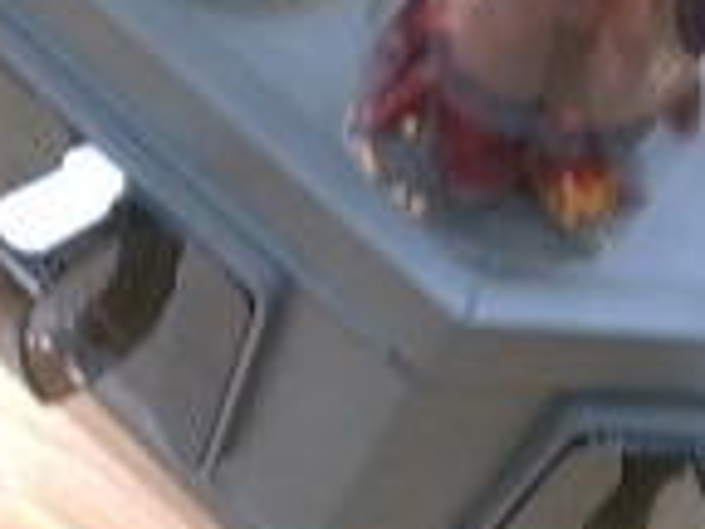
<question>The spot at pixel x=418, y=418: less than 10 inches from camera? Write 1 for yes and 0 for no.</question>
<answer>1</answer>
<question>Find the depth of the spot at pixel x=2, y=448. Tell me briefly.</question>
<answer>The distance from the camera to the spot at pixel x=2, y=448 is 11.3 inches.</answer>
<question>Give me the range from the camera to the spot at pixel x=516, y=17. Tell me briefly.</question>
<answer>The distance from the camera to the spot at pixel x=516, y=17 is 6.0 inches.</answer>
<question>Is the spot at pixel x=61, y=46 less than 3.5 inches out from the lens? Write 1 for yes and 0 for no.</question>
<answer>0</answer>
